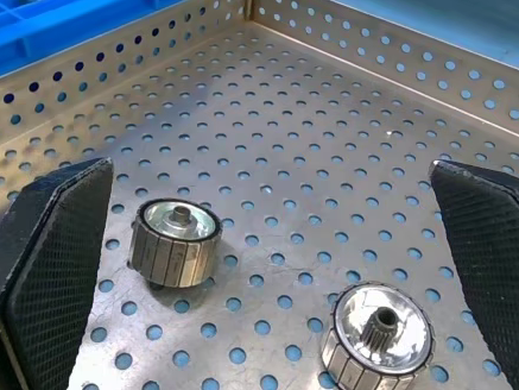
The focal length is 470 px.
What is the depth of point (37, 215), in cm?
7.0
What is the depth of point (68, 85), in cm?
27.3
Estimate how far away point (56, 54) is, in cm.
25.8
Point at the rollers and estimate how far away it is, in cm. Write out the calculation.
Position in the image: (176, 240)
Edges: (132, 236), (215, 252)
Size in the image = √((215 − 132)² + (252 − 236)²) = 85 px
Real size ≈ 3.4 cm
Depth = focal length × real size ÷ size in the image = 470 × 3.4 ÷ 85 = 18.8 cm
